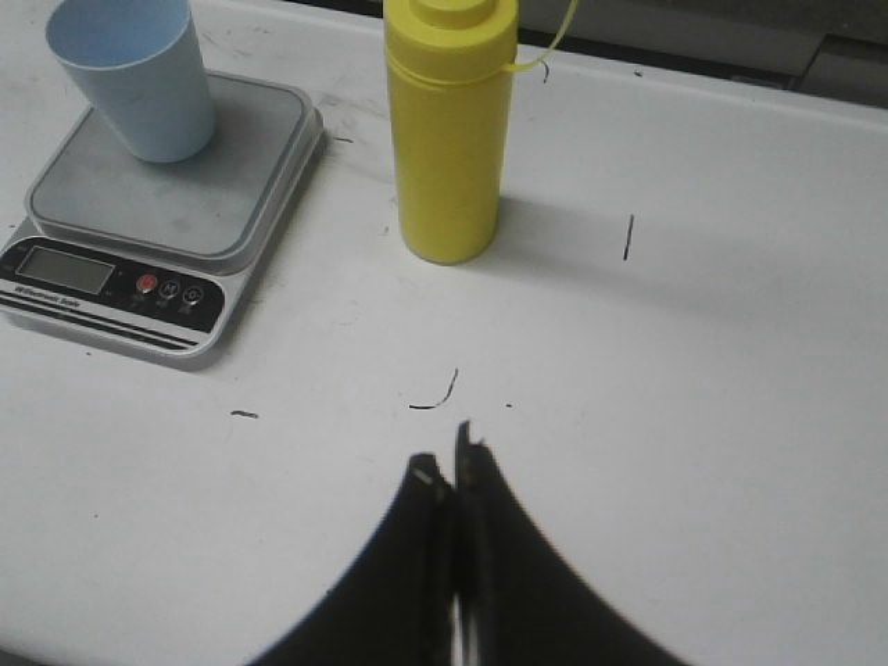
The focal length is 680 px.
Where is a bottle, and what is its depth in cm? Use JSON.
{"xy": [451, 49], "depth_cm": 29.2}
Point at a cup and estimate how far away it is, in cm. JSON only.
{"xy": [106, 33], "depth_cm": 38.7}
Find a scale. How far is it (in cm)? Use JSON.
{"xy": [133, 257], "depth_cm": 41.0}
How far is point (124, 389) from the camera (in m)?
0.390
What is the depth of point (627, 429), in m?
0.382
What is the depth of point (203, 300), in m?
0.395
